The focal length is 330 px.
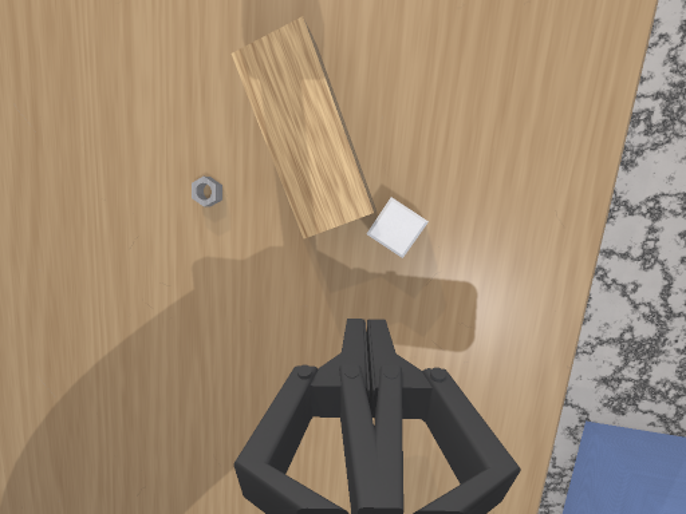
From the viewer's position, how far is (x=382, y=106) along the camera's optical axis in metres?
0.150

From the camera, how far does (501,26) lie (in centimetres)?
13.8

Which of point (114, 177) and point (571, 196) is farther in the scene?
point (114, 177)

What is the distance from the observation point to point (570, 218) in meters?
0.147

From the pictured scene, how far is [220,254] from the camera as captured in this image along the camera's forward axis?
174mm

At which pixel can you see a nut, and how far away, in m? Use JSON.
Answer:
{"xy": [200, 194], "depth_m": 0.166}

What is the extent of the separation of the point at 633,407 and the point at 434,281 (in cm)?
128.9

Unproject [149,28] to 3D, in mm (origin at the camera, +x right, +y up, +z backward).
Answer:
(-93, 110, -160)

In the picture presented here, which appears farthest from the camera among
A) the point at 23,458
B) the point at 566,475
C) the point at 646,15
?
the point at 566,475

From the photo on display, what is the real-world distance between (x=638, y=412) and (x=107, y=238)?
4.663ft

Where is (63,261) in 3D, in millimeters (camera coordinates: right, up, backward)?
(-160, -3, -189)

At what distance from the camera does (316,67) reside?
13.0 centimetres

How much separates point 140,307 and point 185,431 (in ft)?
0.260

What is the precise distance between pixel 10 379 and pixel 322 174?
0.798 ft

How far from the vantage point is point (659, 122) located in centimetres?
88.2

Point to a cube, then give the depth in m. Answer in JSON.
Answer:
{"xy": [397, 228], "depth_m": 0.140}

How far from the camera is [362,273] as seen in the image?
6.49 inches

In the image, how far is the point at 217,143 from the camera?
0.164 m

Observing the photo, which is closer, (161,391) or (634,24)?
(634,24)

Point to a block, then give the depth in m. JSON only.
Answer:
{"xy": [304, 129], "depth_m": 0.134}
